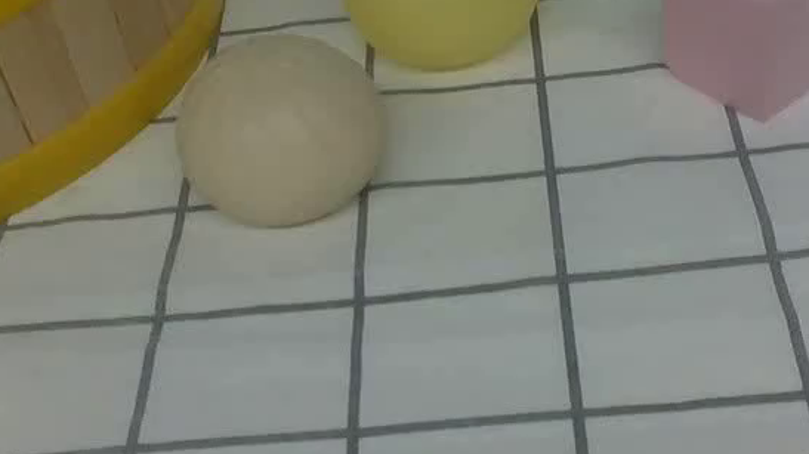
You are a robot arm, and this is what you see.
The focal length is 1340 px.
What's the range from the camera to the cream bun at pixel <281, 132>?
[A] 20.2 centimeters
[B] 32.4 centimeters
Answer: B
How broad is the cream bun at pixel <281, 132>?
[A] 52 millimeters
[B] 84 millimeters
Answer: A
